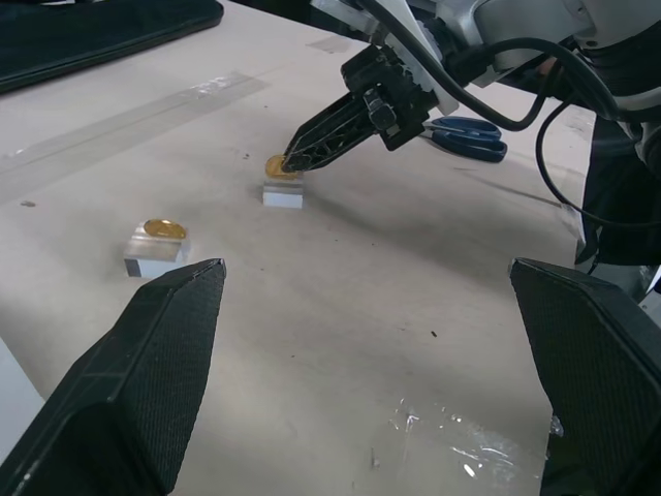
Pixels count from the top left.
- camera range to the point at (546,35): 8.8 inches.
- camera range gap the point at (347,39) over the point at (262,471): 18.0 inches.
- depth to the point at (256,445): 6.6 inches.
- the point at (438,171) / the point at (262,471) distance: 11.4 inches.
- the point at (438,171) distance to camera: 14.5 inches.
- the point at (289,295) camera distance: 9.2 inches.
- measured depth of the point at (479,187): 14.2 inches.
